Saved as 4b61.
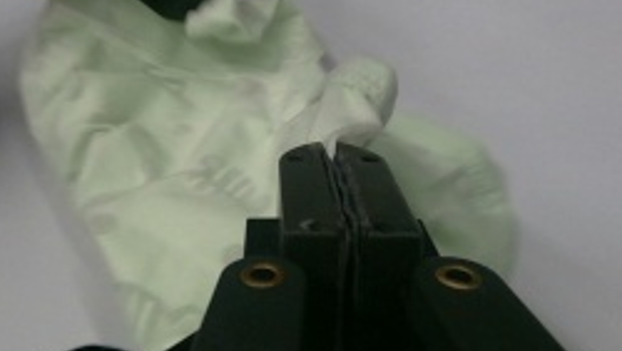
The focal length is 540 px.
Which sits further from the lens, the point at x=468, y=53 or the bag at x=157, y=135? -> The point at x=468, y=53.
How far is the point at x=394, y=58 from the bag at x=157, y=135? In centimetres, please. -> 11.7 cm.
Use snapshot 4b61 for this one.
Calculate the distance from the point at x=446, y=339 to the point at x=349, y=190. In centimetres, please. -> 3.3 cm.
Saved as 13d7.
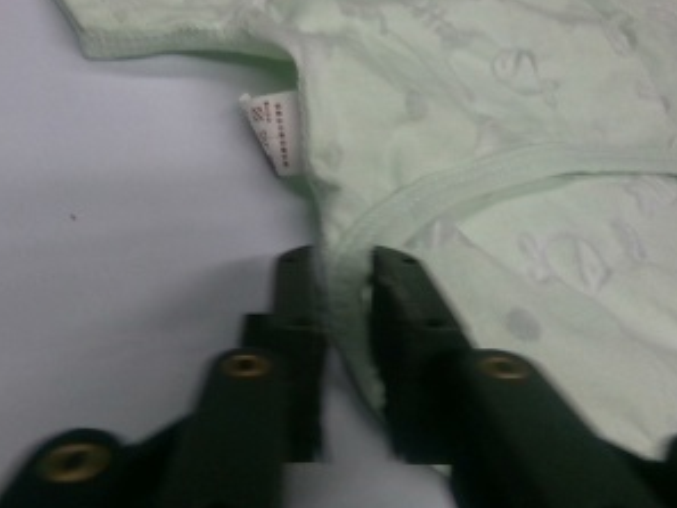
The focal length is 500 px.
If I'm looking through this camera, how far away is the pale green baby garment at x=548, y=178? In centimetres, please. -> 16.0 cm.
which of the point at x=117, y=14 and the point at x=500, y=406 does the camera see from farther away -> The point at x=117, y=14.
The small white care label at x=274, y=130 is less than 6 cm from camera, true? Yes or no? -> No.
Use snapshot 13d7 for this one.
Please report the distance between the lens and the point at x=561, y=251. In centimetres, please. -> 14.1 cm.
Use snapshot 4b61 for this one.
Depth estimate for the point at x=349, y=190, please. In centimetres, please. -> 9.1 cm.
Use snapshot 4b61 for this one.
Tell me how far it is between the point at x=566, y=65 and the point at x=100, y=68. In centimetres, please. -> 18.8 cm.
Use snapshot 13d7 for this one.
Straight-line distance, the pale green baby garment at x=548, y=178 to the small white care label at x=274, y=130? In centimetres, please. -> 9.3 cm.
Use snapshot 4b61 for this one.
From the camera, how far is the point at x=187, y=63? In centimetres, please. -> 20.3 cm.
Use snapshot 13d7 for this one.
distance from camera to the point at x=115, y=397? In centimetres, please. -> 9.3 cm.
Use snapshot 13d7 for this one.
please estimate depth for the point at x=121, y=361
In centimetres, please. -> 9.7 cm.
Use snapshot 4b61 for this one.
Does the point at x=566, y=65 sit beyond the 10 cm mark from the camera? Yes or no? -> Yes.
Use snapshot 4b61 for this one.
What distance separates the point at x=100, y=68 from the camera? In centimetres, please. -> 20.1 cm.
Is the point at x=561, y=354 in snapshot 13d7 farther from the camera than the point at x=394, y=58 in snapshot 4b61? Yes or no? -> No.
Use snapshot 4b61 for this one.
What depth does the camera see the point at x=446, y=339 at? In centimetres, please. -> 6.4 cm.
